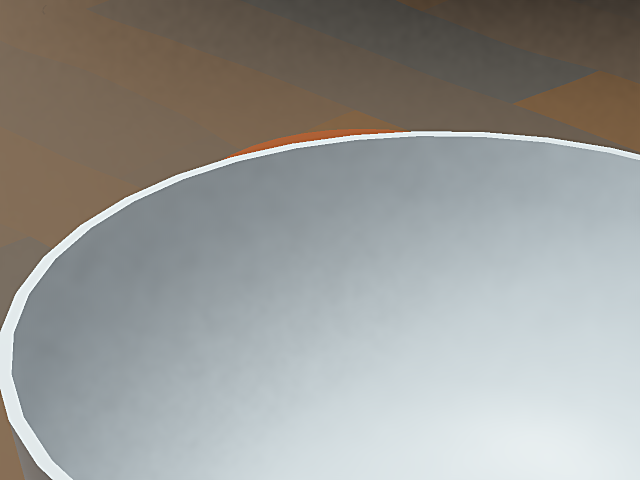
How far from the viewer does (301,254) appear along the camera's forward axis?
1.526 feet

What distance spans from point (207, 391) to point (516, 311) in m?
0.086

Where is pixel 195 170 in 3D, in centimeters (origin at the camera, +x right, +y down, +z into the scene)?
(-3.2, -1.8, 44.6)

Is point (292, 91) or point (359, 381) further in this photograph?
point (292, 91)

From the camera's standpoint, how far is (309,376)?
18.18 inches

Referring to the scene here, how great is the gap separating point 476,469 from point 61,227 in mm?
194

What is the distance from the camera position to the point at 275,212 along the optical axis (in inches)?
18.14

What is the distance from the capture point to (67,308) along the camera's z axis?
41.2 cm

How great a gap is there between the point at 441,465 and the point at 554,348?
43 mm

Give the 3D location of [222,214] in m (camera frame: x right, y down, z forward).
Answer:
(-0.025, -0.007, 0.452)

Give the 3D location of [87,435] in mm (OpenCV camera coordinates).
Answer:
(-54, 45, 408)

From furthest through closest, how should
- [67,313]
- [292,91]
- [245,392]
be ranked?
[292,91], [245,392], [67,313]

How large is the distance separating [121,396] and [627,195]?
0.458ft

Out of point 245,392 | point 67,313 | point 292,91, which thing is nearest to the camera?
point 67,313

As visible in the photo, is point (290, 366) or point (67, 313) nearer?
point (67, 313)

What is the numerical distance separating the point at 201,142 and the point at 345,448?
0.704ft

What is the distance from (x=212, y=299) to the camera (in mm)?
453

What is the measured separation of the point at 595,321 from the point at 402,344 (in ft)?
0.168

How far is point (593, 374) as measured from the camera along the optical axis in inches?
18.03

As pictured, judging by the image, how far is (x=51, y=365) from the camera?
0.401 metres

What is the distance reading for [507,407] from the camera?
0.462m

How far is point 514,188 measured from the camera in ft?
1.528
